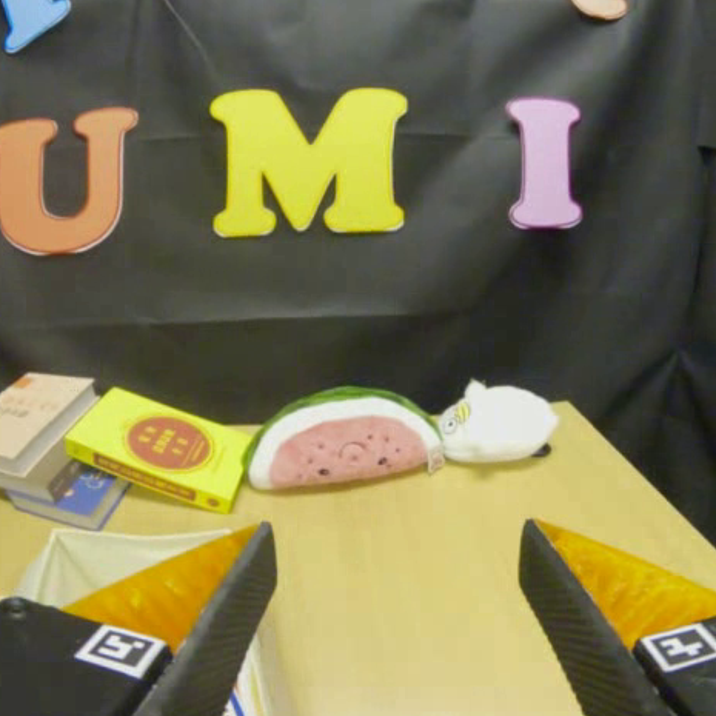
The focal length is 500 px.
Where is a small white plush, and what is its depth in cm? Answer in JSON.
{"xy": [498, 422], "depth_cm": 73.5}
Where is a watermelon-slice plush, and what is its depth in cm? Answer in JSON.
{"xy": [345, 441], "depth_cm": 68.3}
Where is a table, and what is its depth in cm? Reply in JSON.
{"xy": [396, 675], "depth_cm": 36.5}
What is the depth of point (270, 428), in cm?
67.5
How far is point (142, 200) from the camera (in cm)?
80.8
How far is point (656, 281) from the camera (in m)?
1.037
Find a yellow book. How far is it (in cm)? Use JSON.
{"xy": [157, 450], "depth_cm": 62.6}
